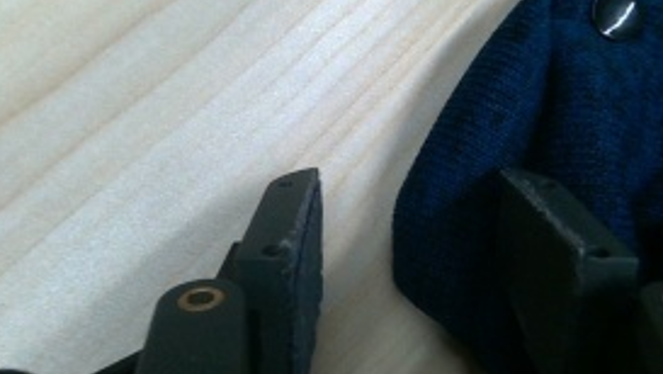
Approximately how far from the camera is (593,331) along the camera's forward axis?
6.8 cm

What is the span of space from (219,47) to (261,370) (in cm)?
7.9

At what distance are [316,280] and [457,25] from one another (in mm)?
79

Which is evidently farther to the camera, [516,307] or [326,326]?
[326,326]

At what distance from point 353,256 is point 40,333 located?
0.06 meters

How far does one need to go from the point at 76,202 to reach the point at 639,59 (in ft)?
0.39

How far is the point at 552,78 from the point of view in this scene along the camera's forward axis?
0.10 m

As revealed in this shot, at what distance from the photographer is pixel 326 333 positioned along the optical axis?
0.11m

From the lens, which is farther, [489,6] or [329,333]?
[489,6]

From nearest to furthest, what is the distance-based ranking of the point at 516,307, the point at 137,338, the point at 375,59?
1. the point at 516,307
2. the point at 137,338
3. the point at 375,59

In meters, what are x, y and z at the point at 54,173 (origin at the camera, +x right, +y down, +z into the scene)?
(-0.059, -0.003, 0.115)

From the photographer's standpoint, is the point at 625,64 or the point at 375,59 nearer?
the point at 625,64

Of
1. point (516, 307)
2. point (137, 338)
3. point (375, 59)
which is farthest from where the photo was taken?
point (375, 59)

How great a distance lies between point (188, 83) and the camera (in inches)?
4.83

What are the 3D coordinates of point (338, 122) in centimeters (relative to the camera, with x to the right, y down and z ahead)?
(0.2, -1.5, 12.3)

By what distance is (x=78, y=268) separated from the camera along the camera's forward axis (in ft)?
0.36

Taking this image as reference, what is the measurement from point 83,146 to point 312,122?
1.96 inches

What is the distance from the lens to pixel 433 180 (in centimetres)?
9.5

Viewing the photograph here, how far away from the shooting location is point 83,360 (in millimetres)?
107

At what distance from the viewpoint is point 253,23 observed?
128mm

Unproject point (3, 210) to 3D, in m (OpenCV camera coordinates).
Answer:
(-0.067, 0.005, 0.112)

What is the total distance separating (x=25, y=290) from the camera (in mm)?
109
